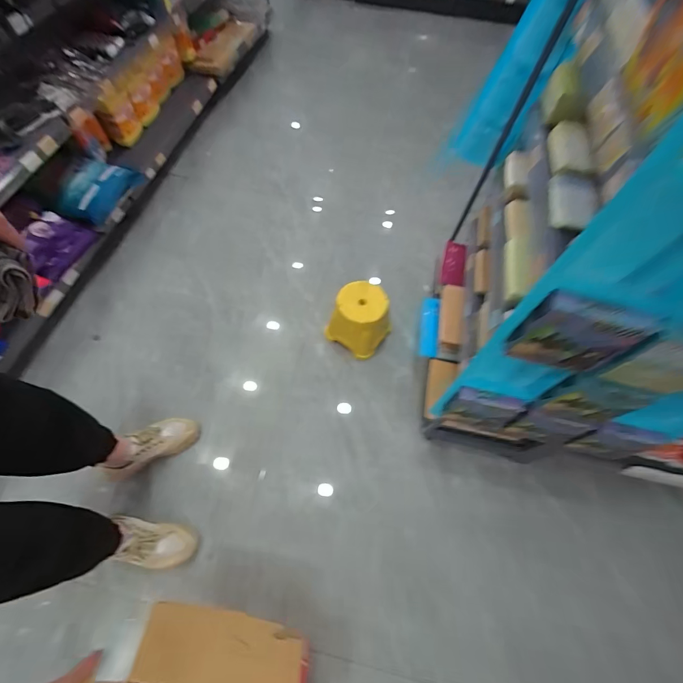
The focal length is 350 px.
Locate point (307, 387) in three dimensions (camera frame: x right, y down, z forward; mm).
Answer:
(-114, 153, 1163)

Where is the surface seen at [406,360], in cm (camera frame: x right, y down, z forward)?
(21.2, 6.2, 114.1)

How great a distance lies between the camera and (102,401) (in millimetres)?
1067

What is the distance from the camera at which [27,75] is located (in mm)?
1067

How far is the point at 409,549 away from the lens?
3.042 feet

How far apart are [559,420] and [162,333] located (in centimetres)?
119.5

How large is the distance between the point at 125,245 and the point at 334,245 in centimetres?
80.7

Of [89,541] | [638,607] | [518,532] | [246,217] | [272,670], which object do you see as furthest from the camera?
[246,217]

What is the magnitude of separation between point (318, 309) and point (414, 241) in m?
0.486

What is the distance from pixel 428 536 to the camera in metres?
0.940

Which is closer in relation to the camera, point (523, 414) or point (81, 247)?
point (523, 414)

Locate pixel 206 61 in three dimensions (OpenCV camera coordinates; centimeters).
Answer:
(-64.9, -134.5, 168.0)

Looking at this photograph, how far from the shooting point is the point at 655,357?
389 millimetres

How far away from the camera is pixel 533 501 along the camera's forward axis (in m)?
0.982

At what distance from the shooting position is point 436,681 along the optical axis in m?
0.818

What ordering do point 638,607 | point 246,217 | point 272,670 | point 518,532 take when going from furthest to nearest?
point 246,217 > point 638,607 > point 518,532 > point 272,670

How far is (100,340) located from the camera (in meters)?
1.162

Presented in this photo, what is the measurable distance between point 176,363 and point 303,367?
0.430 m

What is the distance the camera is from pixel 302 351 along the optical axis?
1204mm

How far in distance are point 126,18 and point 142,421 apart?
4.965ft

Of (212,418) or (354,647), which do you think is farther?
(212,418)

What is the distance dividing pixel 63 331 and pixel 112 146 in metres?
0.814

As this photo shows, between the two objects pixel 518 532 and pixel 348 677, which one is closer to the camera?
pixel 348 677
